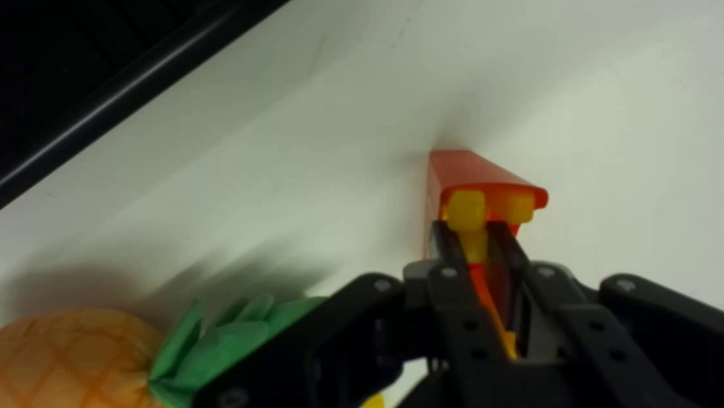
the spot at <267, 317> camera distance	21.9 centimeters
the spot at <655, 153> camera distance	22.6 centimeters
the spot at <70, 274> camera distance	24.5 centimeters
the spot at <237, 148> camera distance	22.2 centimeters
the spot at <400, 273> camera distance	24.8 centimeters
